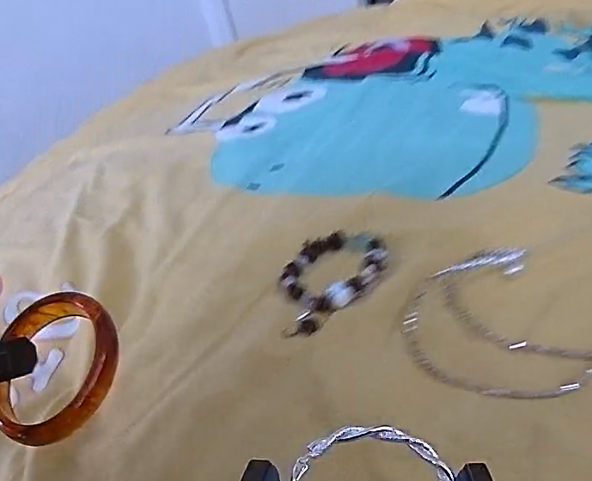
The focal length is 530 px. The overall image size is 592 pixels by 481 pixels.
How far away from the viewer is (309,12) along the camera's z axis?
1.89 meters

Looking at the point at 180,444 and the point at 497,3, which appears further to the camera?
the point at 497,3

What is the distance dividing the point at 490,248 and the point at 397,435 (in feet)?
0.45

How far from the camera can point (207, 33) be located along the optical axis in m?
2.35

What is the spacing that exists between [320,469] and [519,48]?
1.899 ft

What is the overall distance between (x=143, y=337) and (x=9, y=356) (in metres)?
0.12

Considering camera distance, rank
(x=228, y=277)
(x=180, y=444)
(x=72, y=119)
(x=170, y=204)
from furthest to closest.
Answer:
(x=72, y=119) → (x=170, y=204) → (x=228, y=277) → (x=180, y=444)

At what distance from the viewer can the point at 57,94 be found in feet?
5.75

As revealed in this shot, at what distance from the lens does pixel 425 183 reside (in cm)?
38.0

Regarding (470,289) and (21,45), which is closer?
(470,289)

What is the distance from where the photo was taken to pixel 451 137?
1.429ft

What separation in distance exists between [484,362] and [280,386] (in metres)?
0.10

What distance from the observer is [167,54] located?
7.135 ft

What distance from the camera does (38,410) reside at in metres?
0.30

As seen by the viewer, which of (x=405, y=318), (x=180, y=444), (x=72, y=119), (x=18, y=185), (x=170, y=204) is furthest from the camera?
(x=72, y=119)

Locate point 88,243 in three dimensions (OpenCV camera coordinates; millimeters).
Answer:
(-189, -3, 458)

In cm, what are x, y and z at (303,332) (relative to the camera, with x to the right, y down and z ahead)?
(0.4, 5.0, 28.3)

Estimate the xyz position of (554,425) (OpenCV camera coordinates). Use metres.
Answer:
(0.108, 0.075, 0.192)

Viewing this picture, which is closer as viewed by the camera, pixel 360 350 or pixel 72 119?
pixel 360 350

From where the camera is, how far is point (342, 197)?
39.2 cm

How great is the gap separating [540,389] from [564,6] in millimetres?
834

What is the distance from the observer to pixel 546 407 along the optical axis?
0.20 metres

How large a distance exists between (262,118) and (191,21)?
6.294 ft
